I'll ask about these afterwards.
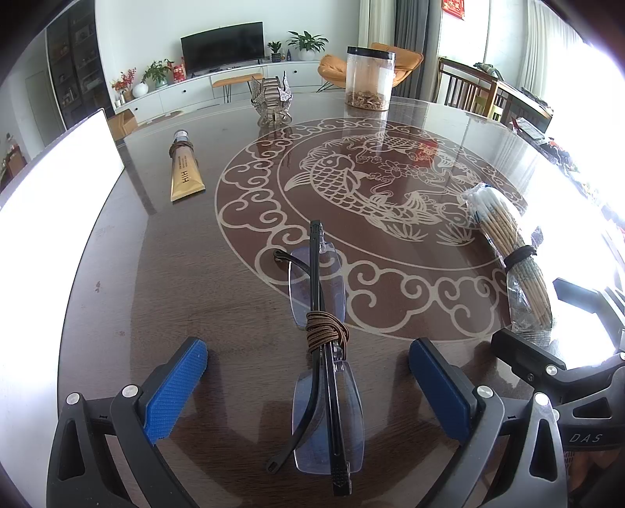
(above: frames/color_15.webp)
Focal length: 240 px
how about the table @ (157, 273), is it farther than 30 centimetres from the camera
No.
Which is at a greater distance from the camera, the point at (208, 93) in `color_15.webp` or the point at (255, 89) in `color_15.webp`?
point at (208, 93) in `color_15.webp`
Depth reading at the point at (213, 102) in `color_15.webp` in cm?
200.8
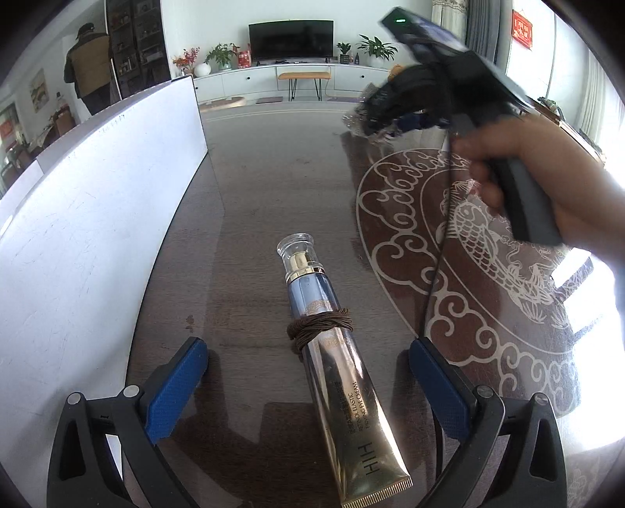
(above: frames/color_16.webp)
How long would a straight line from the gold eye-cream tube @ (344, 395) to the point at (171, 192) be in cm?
21.8
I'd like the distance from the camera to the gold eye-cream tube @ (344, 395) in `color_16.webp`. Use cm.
8.8
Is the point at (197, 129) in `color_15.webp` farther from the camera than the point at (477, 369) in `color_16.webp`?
Yes.
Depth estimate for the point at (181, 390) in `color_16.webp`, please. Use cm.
8.6
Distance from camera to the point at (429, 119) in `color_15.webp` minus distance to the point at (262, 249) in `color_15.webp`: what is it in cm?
19.1
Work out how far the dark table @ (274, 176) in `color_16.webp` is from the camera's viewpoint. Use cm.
23.1
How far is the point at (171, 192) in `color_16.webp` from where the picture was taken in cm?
19.3
